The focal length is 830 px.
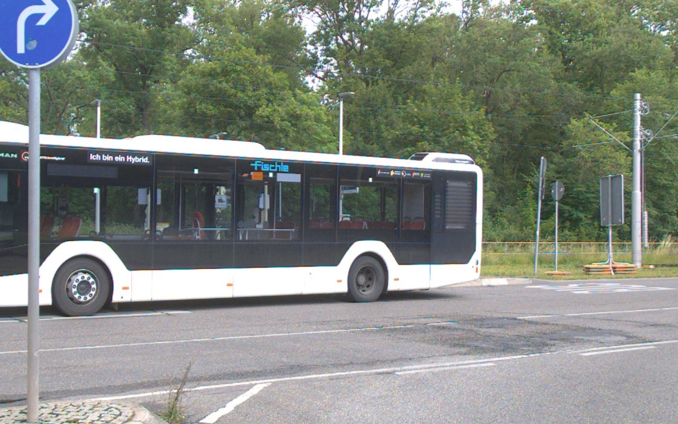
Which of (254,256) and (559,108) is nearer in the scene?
(254,256)

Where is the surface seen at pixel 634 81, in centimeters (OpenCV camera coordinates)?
(2144, -904, 6152)

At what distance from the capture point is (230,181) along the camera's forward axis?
16210mm

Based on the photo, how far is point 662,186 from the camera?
228 feet

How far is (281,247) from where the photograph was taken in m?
15.9

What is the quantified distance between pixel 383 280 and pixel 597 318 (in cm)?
441

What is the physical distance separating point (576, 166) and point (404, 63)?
24381 millimetres

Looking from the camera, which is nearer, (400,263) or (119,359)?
(119,359)

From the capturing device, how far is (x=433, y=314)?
595 inches

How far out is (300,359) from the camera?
9553 mm

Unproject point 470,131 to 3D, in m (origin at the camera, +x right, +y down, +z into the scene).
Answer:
(8.37, -4.90, 53.36)

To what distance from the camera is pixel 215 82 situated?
42.0 m

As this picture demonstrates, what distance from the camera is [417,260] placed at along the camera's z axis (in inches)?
707

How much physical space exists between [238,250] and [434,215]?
4922mm

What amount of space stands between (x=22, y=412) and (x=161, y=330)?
6.25 meters

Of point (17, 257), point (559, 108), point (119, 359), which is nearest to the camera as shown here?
point (119, 359)

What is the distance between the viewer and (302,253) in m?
16.1

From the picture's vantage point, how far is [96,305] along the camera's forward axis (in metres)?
13.9

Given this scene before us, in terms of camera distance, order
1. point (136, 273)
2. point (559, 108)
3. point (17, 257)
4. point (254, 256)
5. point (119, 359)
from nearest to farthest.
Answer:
point (119, 359) → point (17, 257) → point (136, 273) → point (254, 256) → point (559, 108)

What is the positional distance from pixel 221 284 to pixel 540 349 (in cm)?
633

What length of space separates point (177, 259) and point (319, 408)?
325 inches

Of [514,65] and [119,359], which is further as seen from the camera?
[514,65]

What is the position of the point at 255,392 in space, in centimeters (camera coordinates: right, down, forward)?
(-77, 158, 759)
